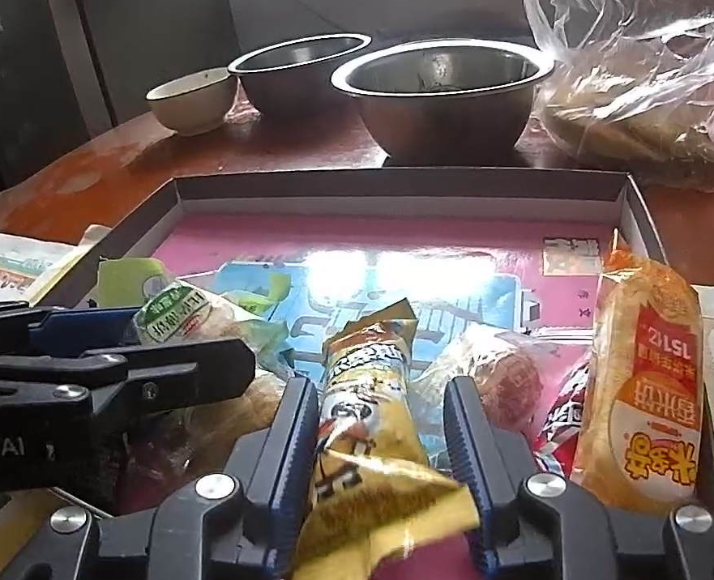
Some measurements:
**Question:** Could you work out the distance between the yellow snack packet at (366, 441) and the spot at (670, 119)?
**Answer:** 29.3 centimetres.

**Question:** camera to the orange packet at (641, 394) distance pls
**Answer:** 11.3 centimetres.

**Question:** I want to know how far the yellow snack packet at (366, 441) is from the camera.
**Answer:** 10.0 centimetres.

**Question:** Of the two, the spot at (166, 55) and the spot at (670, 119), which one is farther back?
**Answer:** The spot at (166, 55).

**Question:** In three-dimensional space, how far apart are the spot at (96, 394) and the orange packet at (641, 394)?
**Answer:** 13.6 centimetres.

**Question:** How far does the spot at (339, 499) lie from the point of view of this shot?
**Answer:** 9.1 centimetres.

